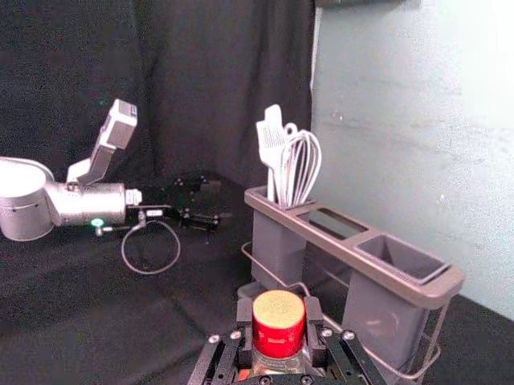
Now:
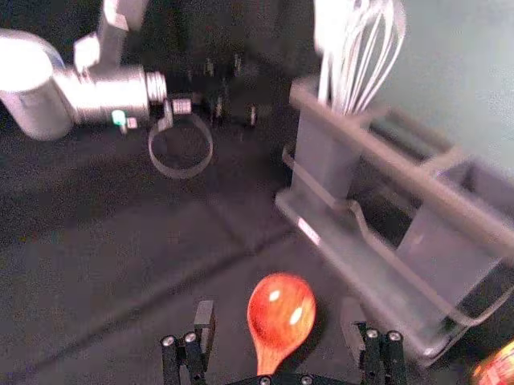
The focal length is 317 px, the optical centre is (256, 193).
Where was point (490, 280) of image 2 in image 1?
[441, 356]
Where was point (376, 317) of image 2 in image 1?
out of view
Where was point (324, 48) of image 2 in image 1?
[267, 160]
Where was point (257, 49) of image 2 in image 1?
[222, 172]
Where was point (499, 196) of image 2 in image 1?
[409, 261]
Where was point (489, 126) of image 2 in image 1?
[424, 227]
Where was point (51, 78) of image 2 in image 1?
[43, 188]
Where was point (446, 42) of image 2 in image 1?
[375, 163]
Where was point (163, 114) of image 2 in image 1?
[137, 221]
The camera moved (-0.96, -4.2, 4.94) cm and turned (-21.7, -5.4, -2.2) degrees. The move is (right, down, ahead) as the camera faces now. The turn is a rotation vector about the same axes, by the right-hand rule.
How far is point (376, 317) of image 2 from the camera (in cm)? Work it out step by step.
Same point in image 1: out of view, so can't triangulate
Depth: about 31.2 cm
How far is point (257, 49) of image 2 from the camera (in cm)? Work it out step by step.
Same point in image 1: (222, 172)
Lens distortion: small
Without the rotation = (222, 172) rotated by (21.7, 5.4, 2.2) degrees = (254, 41)
Parallax in y = 41 - 49 = -8 px, too small to triangulate
Depth: about 86.3 cm
